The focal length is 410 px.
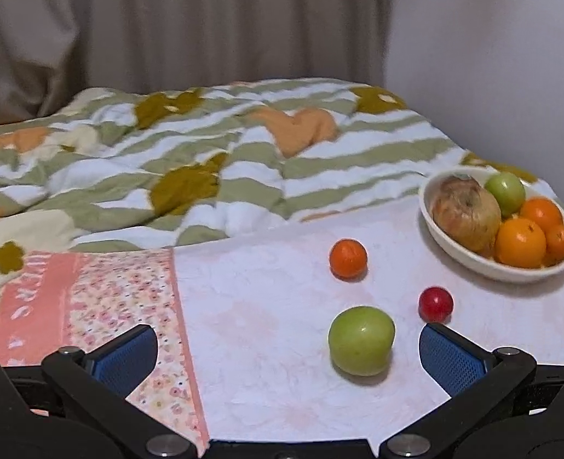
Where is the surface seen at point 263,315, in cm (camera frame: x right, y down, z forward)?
(-1.6, 7.4, 34.8)

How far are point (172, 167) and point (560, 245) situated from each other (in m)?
0.779

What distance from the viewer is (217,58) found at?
1.383m

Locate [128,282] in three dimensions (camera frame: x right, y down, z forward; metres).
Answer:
(-0.148, 0.051, 0.376)

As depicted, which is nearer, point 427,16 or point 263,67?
point 427,16

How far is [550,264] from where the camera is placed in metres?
0.368

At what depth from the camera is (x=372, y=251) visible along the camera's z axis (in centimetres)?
41.3

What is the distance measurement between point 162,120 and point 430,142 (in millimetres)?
727

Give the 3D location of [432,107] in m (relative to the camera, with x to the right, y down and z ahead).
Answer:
(0.501, -0.409, 1.261)

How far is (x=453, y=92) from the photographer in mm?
1143

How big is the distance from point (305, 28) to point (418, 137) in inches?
29.38

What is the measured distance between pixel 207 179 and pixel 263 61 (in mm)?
845

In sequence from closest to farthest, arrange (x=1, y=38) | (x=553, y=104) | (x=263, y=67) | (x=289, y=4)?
1. (x=553, y=104)
2. (x=1, y=38)
3. (x=289, y=4)
4. (x=263, y=67)

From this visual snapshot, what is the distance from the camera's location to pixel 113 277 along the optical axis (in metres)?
0.381

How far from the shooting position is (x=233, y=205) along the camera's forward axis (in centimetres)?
70.5

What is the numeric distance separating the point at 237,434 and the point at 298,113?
3.005ft

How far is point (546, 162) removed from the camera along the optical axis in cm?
87.9

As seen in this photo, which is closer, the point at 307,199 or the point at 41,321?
the point at 41,321

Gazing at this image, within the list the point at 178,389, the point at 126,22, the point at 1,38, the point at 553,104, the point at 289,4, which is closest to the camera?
the point at 178,389

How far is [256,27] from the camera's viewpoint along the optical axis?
53.20 inches

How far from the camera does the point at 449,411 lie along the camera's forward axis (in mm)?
70

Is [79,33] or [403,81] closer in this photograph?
[79,33]

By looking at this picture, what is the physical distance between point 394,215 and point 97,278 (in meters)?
0.331
